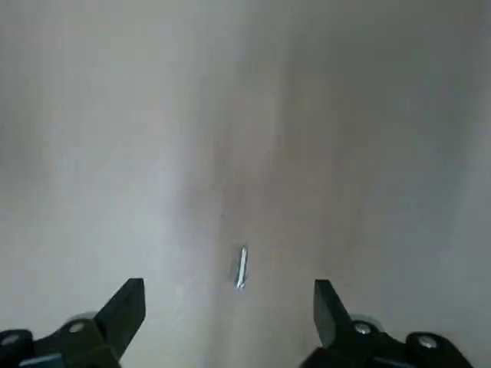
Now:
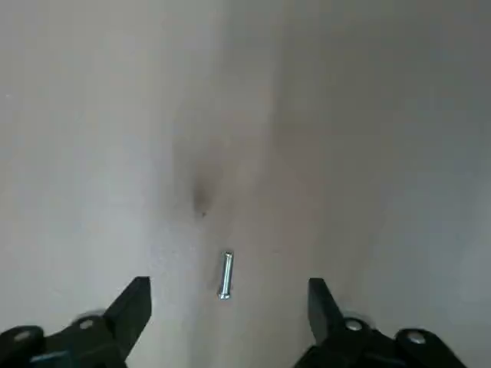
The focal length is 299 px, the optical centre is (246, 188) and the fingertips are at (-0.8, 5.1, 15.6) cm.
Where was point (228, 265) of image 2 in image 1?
[243, 257]
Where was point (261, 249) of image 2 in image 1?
[271, 244]
